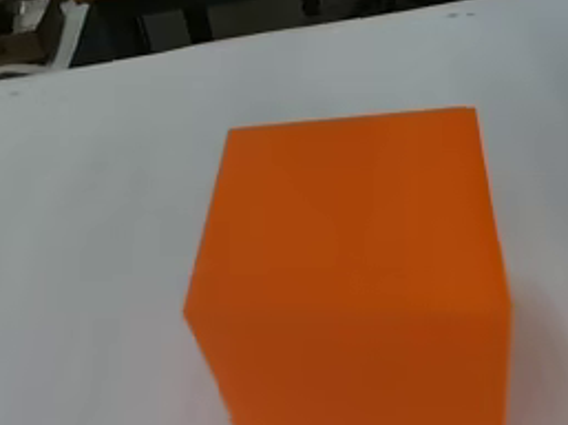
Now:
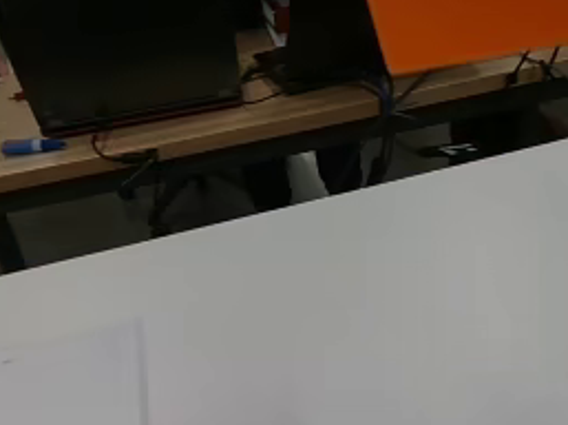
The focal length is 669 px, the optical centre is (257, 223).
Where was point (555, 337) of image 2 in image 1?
out of view
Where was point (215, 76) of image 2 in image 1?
out of view
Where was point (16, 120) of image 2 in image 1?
out of view
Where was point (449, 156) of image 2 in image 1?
out of view
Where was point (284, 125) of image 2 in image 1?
out of view
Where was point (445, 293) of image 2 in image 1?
out of view
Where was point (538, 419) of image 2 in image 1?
out of view
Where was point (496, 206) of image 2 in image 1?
out of view
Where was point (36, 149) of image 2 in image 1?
out of view
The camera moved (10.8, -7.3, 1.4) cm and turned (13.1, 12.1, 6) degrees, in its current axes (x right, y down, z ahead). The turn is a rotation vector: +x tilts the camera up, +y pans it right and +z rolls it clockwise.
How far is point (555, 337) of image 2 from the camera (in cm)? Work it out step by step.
Match in image 1: out of view, so can't triangulate
Depth by eye ≈ 45.2 cm
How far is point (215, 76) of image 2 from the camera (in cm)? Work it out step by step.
Match in image 1: out of view, so can't triangulate
Depth by eye ≈ 114.1 cm
